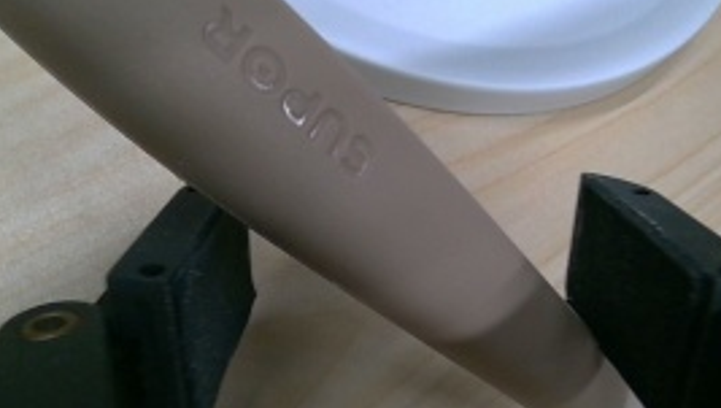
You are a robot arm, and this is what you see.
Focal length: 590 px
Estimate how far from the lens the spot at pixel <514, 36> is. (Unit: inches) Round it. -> About 6 in.
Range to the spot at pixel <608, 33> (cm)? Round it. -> About 15 cm from the camera.
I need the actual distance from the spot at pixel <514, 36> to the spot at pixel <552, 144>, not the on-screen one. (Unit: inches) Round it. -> About 1 in apart.
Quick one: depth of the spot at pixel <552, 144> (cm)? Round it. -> Roughly 15 cm from the viewpoint.
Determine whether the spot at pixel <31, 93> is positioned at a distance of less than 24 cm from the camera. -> Yes
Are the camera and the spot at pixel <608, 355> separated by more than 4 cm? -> Yes
